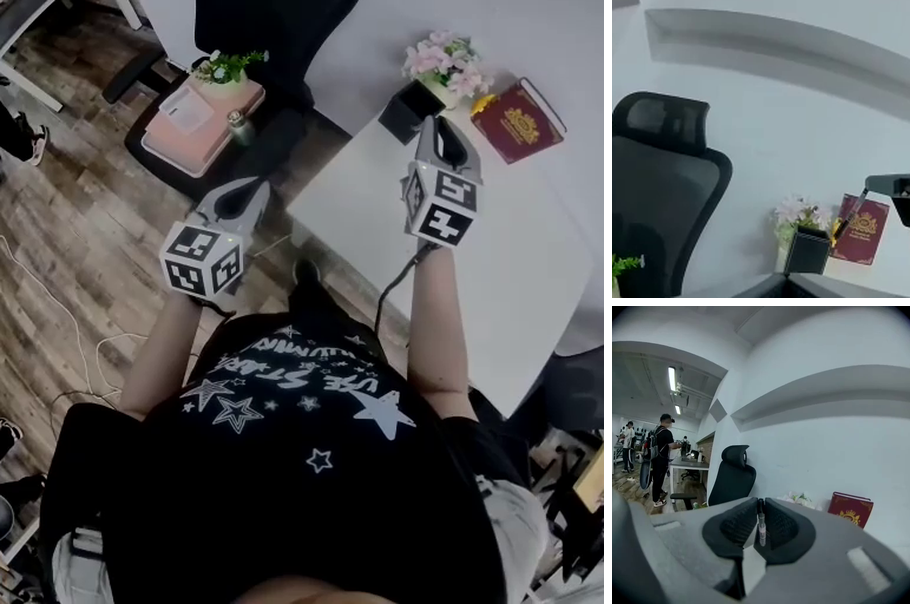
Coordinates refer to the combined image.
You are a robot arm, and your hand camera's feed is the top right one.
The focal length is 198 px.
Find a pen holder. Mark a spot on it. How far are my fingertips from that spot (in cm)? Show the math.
Where the fingertips would meet: at (798, 270), depth ≈ 11.0 cm
Pen holder: at (807, 251), depth ≈ 42.2 cm
Forward = object depth − fingertip depth = 42.2 − 11.0 = 31.2 cm
Right of the fingertips ≈ 4.2 cm
Down from the fingertips ≈ 10.6 cm
Straight-line distance = √(forward² + right² + down²) = √(31.2² + 4.2² + 10.6²) = 33.2 cm
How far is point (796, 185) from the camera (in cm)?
71.2
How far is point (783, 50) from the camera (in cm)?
69.6
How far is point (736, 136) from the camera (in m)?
0.704
